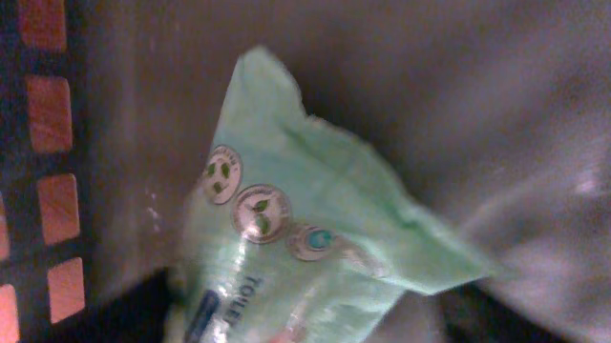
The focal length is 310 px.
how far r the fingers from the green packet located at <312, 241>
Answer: 23 millimeters
